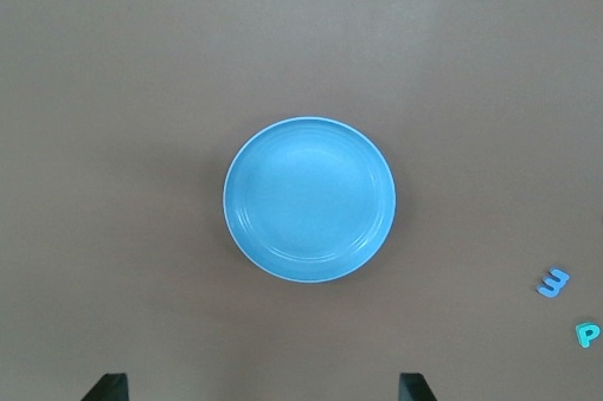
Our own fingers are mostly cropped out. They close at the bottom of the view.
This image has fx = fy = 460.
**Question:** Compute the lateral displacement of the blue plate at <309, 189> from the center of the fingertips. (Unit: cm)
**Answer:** right 2.8 cm

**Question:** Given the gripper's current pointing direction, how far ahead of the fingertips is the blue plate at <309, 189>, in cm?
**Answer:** approximately 38.4 cm

